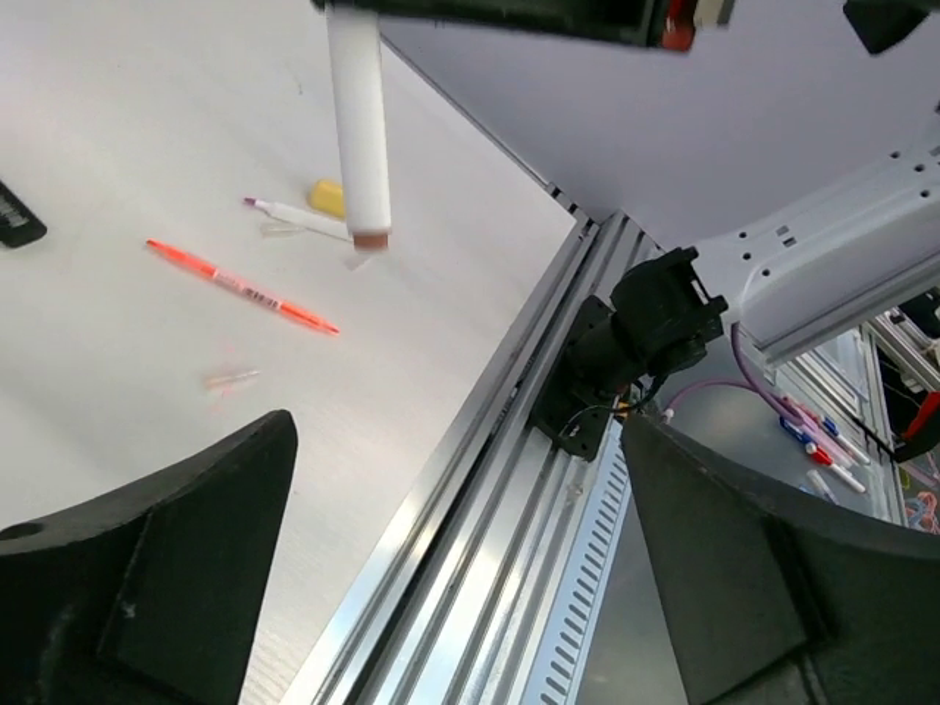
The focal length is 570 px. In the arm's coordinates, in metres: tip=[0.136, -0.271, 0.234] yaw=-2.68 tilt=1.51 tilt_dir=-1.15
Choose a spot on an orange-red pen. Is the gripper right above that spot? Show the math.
Orange-red pen: pixel (181, 257)
Going straight down, the gripper lands at: (244, 603)
Gap right in the image ≈ -0.092 m
Gap up in the image ≈ 0.206 m
Image right, in the arm's axes = (cos(yaw), sin(yaw)) = (cos(-2.68), sin(-2.68)) = (-0.895, -0.445)
Image up, in the arm's axes = (-sin(yaw), cos(yaw)) = (0.445, -0.895)
Move = gap right × image right + gap up × image up = -0.092 × (-0.895, -0.445) + 0.206 × (0.445, -0.895) = (0.174, -0.143) m
Target = tip + move = (0.136, -0.271) + (0.174, -0.143) = (0.310, -0.414) m
Length of the move = √(0.174² + (-0.143)²) = 0.225 m
Lined up (within 0.02 m)? 0.225 ≥ 0.02, so no
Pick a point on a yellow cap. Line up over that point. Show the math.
Yellow cap: pixel (325, 197)
Going straight down, the gripper lands at: (244, 603)
Gap right in the image ≈ -0.013 m, ignoring height (the point only appears right of the landing spot because of the viewpoint)
Gap up in the image ≈ 0.309 m
Image right, in the arm's axes = (cos(yaw), sin(yaw)) = (cos(-2.68), sin(-2.68)) = (-0.895, -0.445)
Image up, in the arm's axes = (-sin(yaw), cos(yaw)) = (0.445, -0.895)
Move = gap right × image right + gap up × image up = -0.013 × (-0.895, -0.445) + 0.309 × (0.445, -0.895) = (0.149, -0.271) m
Target = tip + move = (0.136, -0.271) + (0.149, -0.271) = (0.285, -0.542) m
Length of the move = √(0.149² + (-0.271)²) = 0.309 m
Lined up already (within 0.02 m)? 0.309 ≥ 0.02, so no
